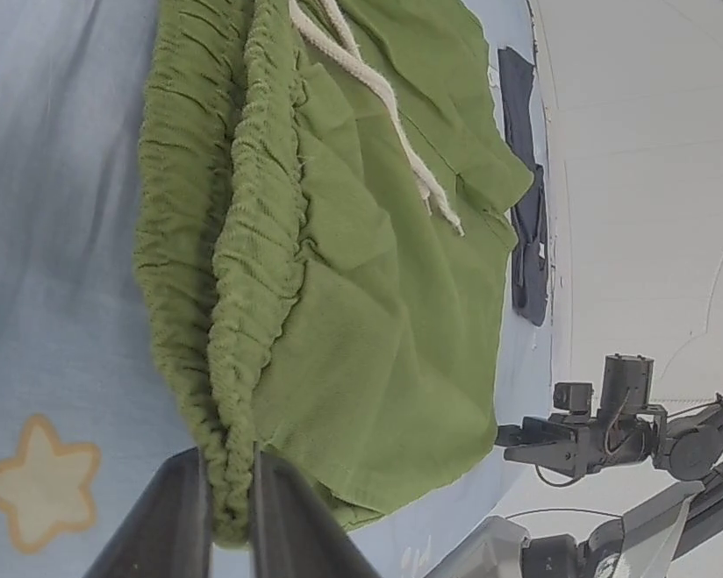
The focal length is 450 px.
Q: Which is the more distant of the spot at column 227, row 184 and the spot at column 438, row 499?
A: The spot at column 438, row 499
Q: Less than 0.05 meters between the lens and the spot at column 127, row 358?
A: No
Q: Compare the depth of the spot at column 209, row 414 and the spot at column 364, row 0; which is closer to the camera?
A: The spot at column 209, row 414
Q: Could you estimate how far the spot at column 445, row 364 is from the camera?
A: 0.303 meters
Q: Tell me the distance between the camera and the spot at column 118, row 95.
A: 0.114 meters
